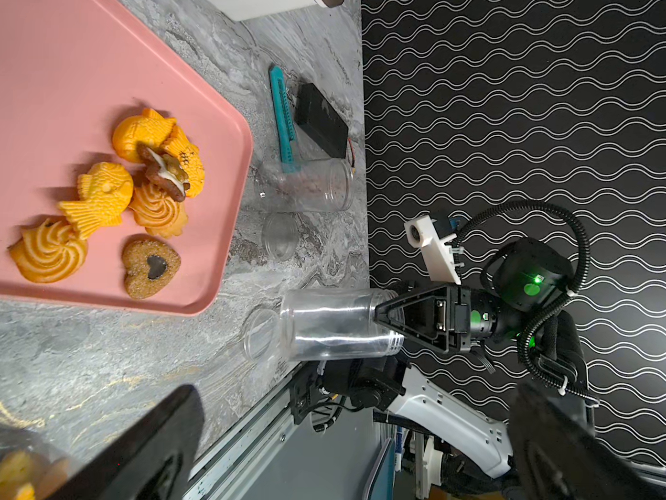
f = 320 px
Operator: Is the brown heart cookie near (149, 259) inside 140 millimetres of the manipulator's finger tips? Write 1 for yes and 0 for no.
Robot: 0
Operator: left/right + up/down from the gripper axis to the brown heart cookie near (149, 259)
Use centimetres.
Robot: left by 18.4 and down by 6.7
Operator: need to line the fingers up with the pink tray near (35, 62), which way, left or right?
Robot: left
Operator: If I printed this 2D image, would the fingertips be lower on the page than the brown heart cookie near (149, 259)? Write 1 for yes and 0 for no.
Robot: 1
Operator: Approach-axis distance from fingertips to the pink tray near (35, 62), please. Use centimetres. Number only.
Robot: 17.7
